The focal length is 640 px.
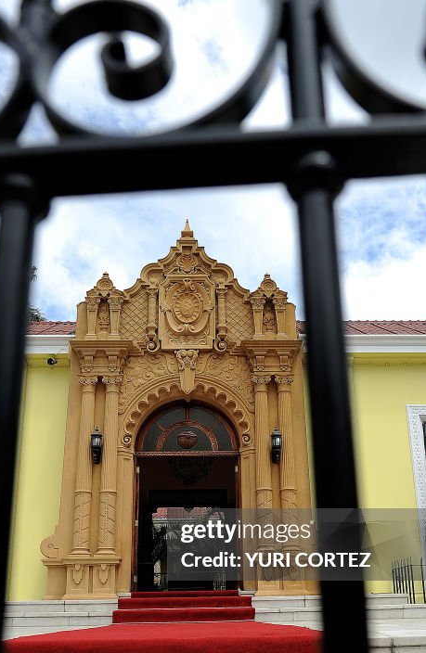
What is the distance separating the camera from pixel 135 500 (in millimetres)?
9993

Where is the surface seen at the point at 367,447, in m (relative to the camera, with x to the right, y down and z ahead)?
(2.58, 2.02, 10.36)

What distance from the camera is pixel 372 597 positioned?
826 cm

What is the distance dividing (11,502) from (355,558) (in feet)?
1.61

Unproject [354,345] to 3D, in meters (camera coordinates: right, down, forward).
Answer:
(2.41, 0.33, 10.81)

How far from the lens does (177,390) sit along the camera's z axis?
1053cm

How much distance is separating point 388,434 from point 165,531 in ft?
16.8

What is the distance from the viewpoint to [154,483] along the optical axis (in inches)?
438

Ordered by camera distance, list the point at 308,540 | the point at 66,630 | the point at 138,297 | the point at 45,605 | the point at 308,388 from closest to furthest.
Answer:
the point at 308,388 → the point at 66,630 → the point at 45,605 → the point at 308,540 → the point at 138,297

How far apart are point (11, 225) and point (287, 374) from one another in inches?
381

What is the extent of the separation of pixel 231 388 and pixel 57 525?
11.5 feet

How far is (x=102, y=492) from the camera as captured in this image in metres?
9.69

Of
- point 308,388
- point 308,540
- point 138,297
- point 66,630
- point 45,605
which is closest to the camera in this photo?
point 308,388

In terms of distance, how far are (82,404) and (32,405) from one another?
888mm

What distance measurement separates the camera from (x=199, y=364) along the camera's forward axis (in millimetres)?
10669

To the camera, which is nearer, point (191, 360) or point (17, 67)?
point (17, 67)

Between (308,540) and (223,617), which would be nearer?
(223,617)

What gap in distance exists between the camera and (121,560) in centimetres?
942

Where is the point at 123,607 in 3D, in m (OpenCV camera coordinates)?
(-1.18, 3.70, 8.15)

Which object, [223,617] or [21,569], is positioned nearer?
[223,617]

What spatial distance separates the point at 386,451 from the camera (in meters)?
10.4

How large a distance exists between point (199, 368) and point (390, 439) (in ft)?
11.2

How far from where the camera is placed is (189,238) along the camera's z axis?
11544 mm
